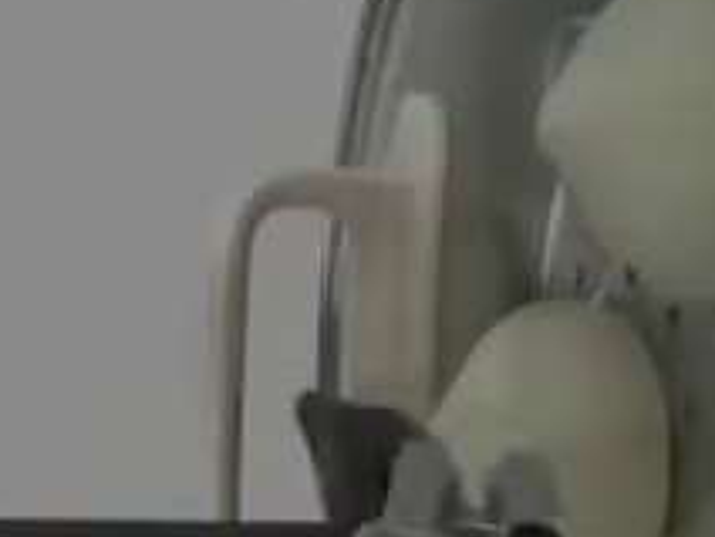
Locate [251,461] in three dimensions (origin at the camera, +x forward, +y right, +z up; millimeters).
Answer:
(570, -55, -95)

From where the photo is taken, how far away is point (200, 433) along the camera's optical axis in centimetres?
55.9

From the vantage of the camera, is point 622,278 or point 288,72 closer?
point 622,278

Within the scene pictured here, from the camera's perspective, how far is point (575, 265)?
341 mm

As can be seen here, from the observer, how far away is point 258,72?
546 mm

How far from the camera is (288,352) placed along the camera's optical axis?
22.42 inches

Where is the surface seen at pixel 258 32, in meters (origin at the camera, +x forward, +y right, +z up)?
(0.543, -0.049, 0.116)

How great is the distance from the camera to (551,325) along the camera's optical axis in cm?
31.2

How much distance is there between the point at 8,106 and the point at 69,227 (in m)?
0.067

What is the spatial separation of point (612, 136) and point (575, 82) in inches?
0.64

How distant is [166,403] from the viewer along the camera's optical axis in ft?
1.817

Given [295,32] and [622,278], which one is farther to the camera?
[295,32]

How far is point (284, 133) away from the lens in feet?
1.811

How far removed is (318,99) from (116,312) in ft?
0.478

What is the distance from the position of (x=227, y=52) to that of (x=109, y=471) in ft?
0.702

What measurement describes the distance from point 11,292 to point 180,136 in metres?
0.114

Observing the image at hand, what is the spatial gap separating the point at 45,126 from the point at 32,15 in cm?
5.5

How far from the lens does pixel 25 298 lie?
536 mm

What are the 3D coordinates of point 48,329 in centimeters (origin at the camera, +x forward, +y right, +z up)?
(53.9, -15.2, -3.1)

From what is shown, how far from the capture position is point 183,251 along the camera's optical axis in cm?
55.3
